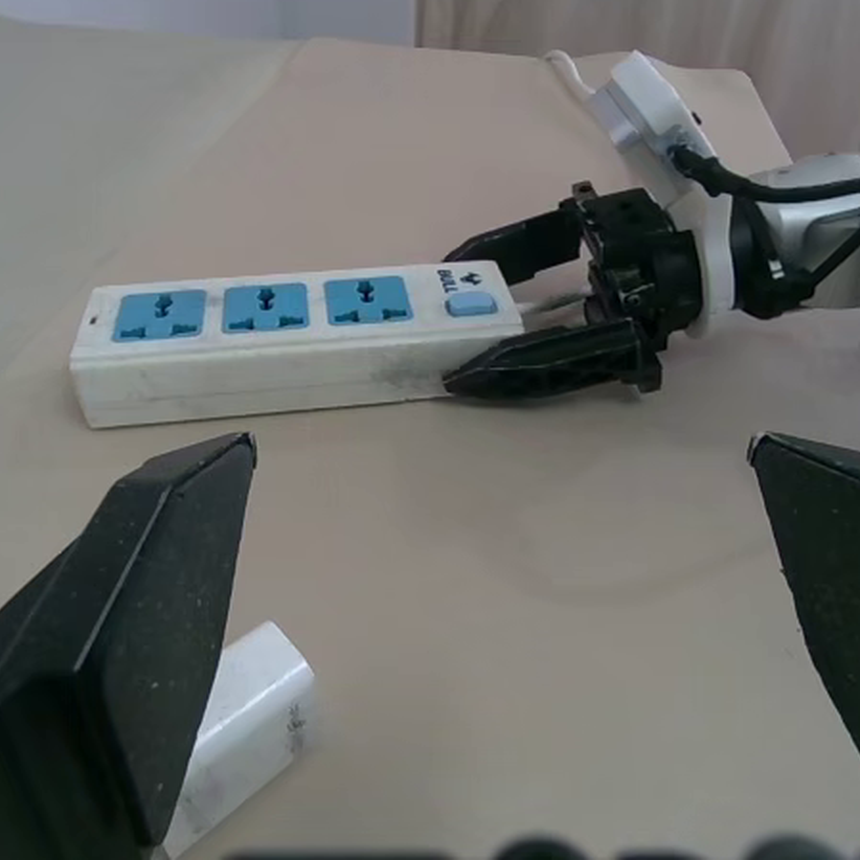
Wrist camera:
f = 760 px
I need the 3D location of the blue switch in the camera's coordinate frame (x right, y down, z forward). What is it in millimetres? (15, -41, 312)
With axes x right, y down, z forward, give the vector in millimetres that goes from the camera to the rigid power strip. (-32, -26, 296)
